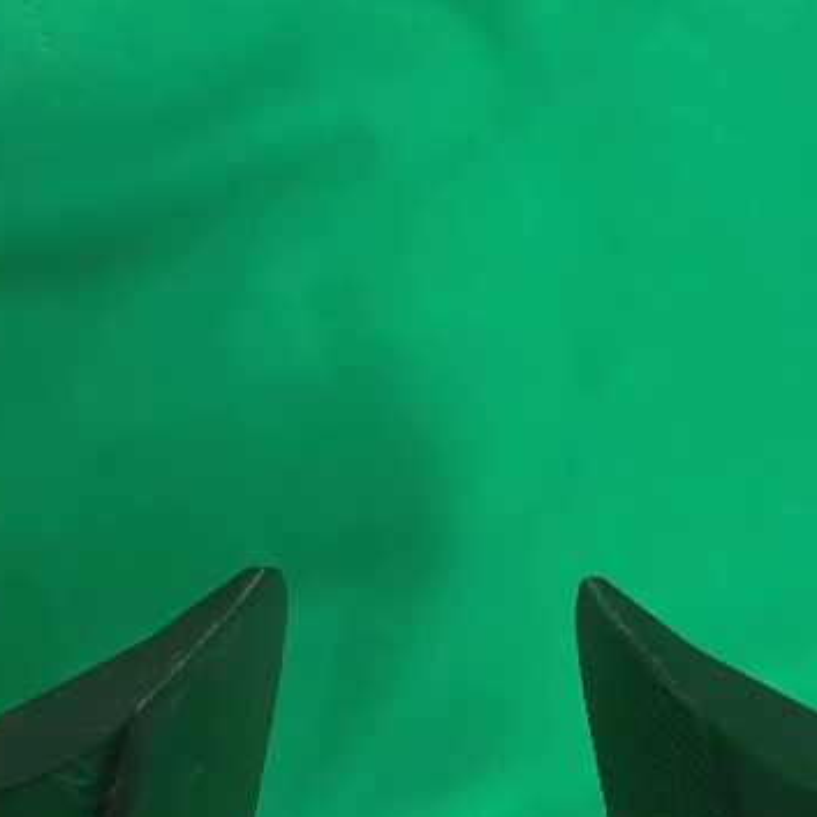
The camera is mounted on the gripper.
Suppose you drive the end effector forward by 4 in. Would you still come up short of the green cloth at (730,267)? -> No.
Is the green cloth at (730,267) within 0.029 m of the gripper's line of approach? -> No.
